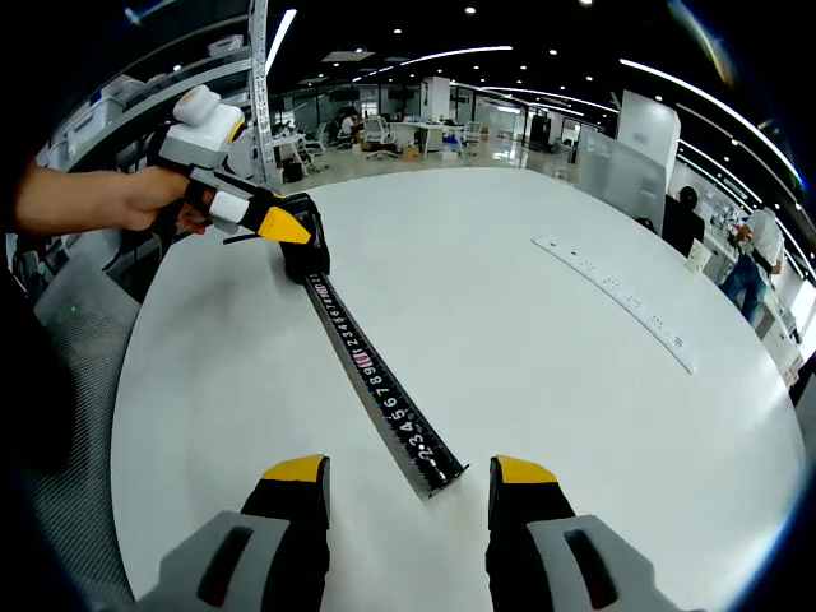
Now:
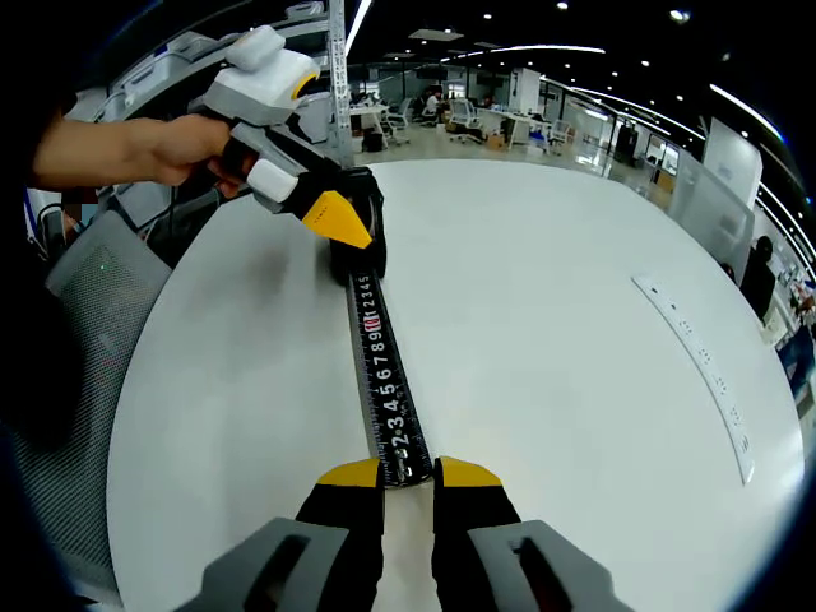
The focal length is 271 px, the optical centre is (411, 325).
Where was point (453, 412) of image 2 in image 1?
[393, 351]
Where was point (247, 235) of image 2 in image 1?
[203, 266]
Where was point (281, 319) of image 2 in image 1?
[250, 319]
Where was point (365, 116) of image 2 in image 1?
[283, 147]
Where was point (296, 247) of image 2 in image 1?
[249, 268]
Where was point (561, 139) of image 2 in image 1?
[475, 139]
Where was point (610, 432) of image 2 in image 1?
[525, 347]
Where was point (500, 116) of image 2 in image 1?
[413, 127]
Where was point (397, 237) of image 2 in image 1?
[330, 246]
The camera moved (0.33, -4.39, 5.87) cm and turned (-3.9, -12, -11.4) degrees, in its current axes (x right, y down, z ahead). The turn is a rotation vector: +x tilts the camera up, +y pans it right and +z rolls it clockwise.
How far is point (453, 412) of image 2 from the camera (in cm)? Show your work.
In image 1: (393, 351)
Lens distortion: small
Without the rotation = (393, 351) rotated by (3.9, 12, 11.4) degrees = (447, 334)
Disparity in y = 334 - 412 = -78 px
Pixels from centre = 334 - 325 = 9 px
Depth = (focal length × move down - pixels from centre × move ahead) / disparity = (271 × (-4.39) - 9 × 5.87) / (-78) = (-1189.69 - 52.83) / (-78) = -1242.52 / (-78) = 15.9 cm
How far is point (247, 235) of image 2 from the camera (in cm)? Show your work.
In image 1: (203, 266)
Lens distortion: too large to triangulate
Depth by eye ≈ 30.4 cm
